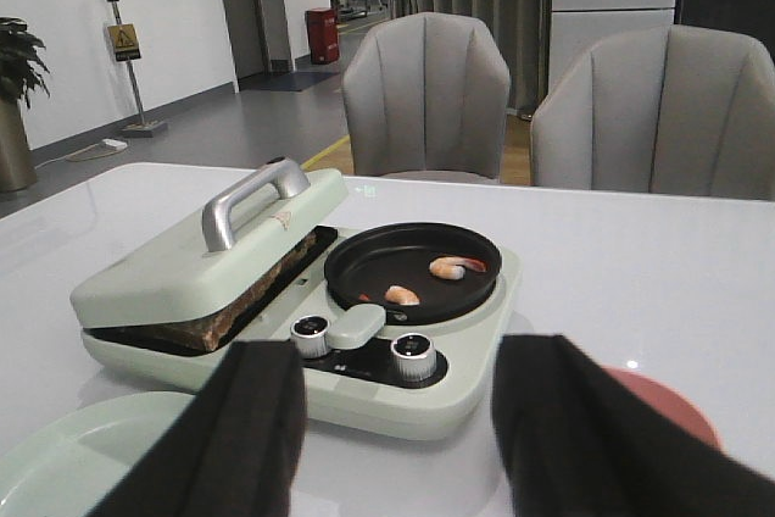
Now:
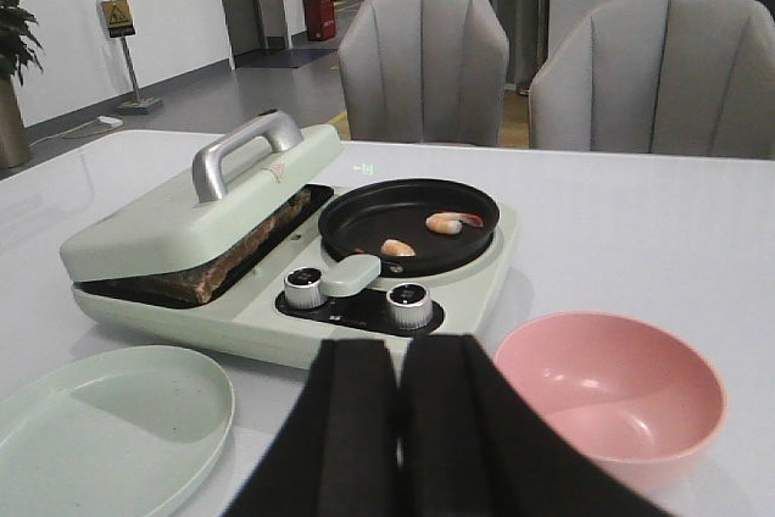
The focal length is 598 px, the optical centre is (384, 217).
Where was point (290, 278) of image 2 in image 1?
[296, 327]
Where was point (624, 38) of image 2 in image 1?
[624, 74]
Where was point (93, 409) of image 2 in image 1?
[101, 456]
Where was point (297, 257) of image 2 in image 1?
[303, 303]
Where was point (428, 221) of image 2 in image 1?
[431, 266]
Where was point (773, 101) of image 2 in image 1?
[771, 139]
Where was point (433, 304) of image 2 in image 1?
[437, 354]
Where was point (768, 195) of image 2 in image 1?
[766, 238]
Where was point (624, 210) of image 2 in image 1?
[624, 252]
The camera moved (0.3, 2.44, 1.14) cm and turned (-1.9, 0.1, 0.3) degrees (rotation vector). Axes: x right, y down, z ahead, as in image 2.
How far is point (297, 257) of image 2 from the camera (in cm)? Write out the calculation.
Match in image 1: (303, 303)
Lens distortion: small
With the camera's turn undone = (303, 303) rotated by (1.9, -0.1, -0.3) degrees = (303, 283)
Parallax in y = 283 − 257 = 26 px
Pixels from centre = 283 − 217 = 66 px
Depth = (focal length × move down − pixels from centre × move ahead) ÷ parallax = (598 × 2.44 − 66 × 1.14) ÷ 26 = (1459.12 − 75.24) ÷ 26 = 1383.88 ÷ 26 = 53.2 cm
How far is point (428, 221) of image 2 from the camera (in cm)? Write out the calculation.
Match in image 1: (431, 266)
Lens distortion: small
With the camera's turn undone = (431, 266) rotated by (1.9, -0.1, -0.3) degrees = (430, 246)
Parallax in y = 246 − 221 = 25 px
Pixels from centre = 246 − 217 = 29 px
Depth = (focal length × move down − pixels from centre × move ahead) ÷ parallax = (598 × 2.44 − 29 × 1.14) ÷ 25 = (1459.12 − 33.06) ÷ 25 = 1426.06 ÷ 25 = 57.0 cm
